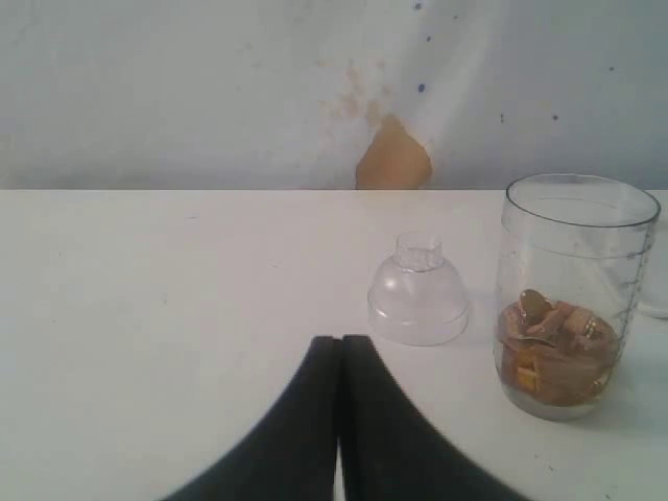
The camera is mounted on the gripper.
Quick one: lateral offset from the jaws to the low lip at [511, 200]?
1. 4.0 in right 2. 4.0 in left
1
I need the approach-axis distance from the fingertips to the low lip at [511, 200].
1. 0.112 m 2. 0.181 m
2
